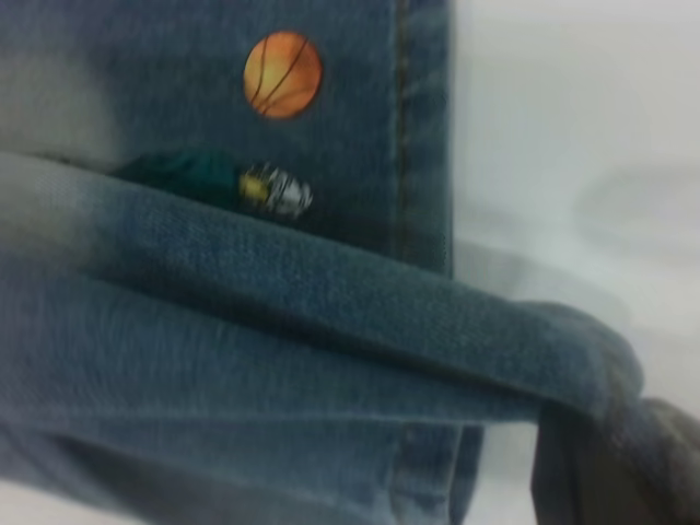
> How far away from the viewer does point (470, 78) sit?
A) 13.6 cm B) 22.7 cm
B
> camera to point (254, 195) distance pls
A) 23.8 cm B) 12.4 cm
A
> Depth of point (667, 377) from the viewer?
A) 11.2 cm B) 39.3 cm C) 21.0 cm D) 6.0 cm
C
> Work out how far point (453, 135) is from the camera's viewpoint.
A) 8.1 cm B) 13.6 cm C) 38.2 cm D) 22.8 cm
D
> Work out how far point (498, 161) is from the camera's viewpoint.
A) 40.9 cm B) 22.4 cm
B
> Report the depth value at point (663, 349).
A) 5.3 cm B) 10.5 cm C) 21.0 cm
C
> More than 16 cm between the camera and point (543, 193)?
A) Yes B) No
A
